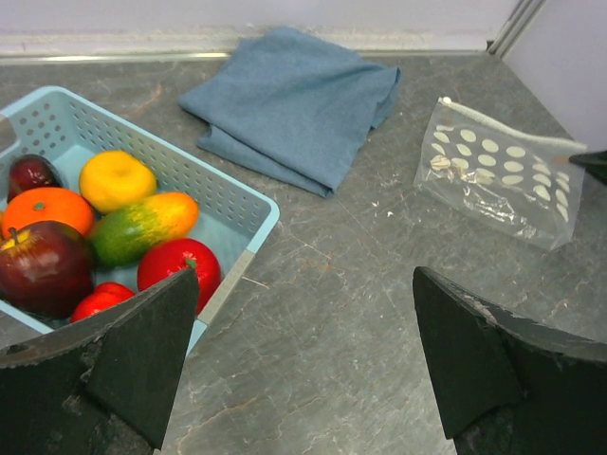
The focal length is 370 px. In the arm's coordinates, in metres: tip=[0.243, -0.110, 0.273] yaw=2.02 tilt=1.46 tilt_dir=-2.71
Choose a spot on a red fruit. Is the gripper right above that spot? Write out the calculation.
Red fruit: pixel (172, 256)
Spot straight below the gripper: (248, 389)
Offset right in the image ≈ -0.085 m
Offset up in the image ≈ 0.099 m
Image right, in the arm's axes = (cos(yaw), sin(yaw)) = (cos(2.02), sin(2.02)) = (-0.434, 0.901)
Image up, in the arm's axes = (-sin(yaw), cos(yaw)) = (-0.901, -0.434)
Move = offset right × image right + offset up × image up = -0.085 × (-0.434, 0.901) + 0.099 × (-0.901, -0.434) = (-0.052, -0.120) m
Goal = tip + move = (0.243, -0.110) + (-0.052, -0.120) = (0.191, -0.230) m
Length of the move = √((-0.052)² + (-0.120)²) = 0.131 m
Lined up (within 0.02 m)? 0.131 ≥ 0.02, so no
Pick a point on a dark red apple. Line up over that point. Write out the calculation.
Dark red apple: pixel (47, 265)
Spot straight below the gripper: (248, 389)
Offset right in the image ≈ -0.175 m
Offset up in the image ≈ 0.070 m
Image right, in the arm's axes = (cos(yaw), sin(yaw)) = (cos(2.02), sin(2.02)) = (-0.434, 0.901)
Image up, in the arm's axes = (-sin(yaw), cos(yaw)) = (-0.901, -0.434)
Move = offset right × image right + offset up × image up = -0.175 × (-0.434, 0.901) + 0.070 × (-0.901, -0.434) = (0.013, -0.188) m
Goal = tip + move = (0.243, -0.110) + (0.013, -0.188) = (0.256, -0.298) m
Length of the move = √(0.013² + (-0.188)²) = 0.188 m
Lined up already (within 0.02 m)? 0.188 ≥ 0.02, so no
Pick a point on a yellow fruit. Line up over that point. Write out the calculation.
Yellow fruit: pixel (117, 180)
Spot straight below the gripper: (248, 389)
Offset right in the image ≈ -0.157 m
Offset up in the image ≈ 0.185 m
Image right, in the arm's axes = (cos(yaw), sin(yaw)) = (cos(2.02), sin(2.02)) = (-0.434, 0.901)
Image up, in the arm's axes = (-sin(yaw), cos(yaw)) = (-0.901, -0.434)
Move = offset right × image right + offset up × image up = -0.157 × (-0.434, 0.901) + 0.185 × (-0.901, -0.434) = (-0.099, -0.222) m
Goal = tip + move = (0.243, -0.110) + (-0.099, -0.222) = (0.144, -0.332) m
Length of the move = √((-0.099)² + (-0.222)²) = 0.243 m
Lined up already (within 0.02 m)? 0.243 ≥ 0.02, so no
